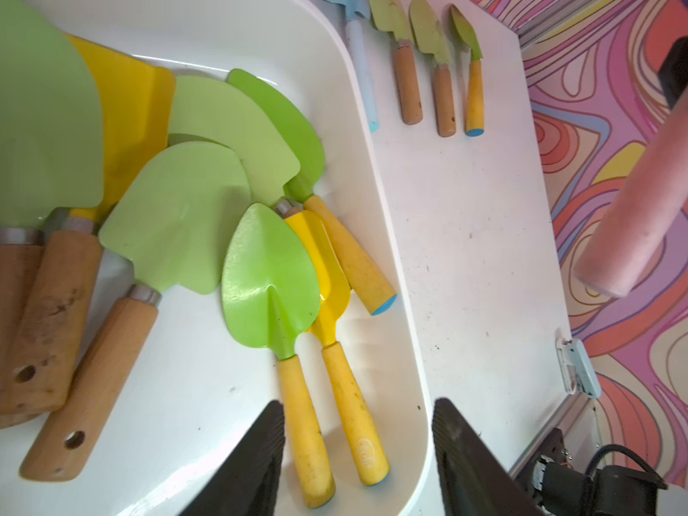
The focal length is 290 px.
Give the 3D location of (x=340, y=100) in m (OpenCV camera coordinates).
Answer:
(-0.002, -0.115, 0.224)

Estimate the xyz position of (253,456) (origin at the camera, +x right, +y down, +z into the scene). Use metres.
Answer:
(-0.022, 0.045, 0.071)

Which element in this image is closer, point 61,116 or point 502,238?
point 61,116

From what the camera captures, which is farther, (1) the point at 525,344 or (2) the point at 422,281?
(1) the point at 525,344

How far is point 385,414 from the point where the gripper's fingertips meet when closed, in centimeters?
17.4

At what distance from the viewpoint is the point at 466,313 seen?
0.38 m

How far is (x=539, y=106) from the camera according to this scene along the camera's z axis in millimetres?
603

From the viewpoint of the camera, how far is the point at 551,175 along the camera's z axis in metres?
0.60

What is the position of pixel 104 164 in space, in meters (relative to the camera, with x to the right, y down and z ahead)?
(-0.137, -0.050, 0.171)

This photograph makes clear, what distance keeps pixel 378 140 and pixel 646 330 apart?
614mm

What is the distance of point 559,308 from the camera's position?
0.55 metres

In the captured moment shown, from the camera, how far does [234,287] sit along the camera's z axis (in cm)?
20.4

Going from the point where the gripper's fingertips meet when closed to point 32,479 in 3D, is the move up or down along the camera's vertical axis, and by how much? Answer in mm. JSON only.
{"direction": "down", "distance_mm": 41}

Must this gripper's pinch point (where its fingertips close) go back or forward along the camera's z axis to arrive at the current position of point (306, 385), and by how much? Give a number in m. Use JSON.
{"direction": "forward", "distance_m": 0.128}

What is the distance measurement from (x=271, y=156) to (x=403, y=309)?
151 mm

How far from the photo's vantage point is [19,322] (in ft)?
0.46

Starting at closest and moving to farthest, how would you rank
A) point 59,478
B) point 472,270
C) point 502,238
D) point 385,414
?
point 59,478 < point 385,414 < point 472,270 < point 502,238

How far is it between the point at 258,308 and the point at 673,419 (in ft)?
2.50

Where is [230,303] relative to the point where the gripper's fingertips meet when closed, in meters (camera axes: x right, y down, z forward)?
(-0.083, -0.020, 0.108)

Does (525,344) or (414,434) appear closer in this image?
(414,434)

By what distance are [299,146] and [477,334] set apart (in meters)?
0.33

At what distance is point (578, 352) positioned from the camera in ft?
1.62

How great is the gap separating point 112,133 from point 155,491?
20.1 centimetres

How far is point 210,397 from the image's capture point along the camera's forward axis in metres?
0.20

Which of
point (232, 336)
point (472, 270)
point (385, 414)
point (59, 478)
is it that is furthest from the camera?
point (472, 270)

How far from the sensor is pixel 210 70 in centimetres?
21.7

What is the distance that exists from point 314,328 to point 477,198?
32.1cm
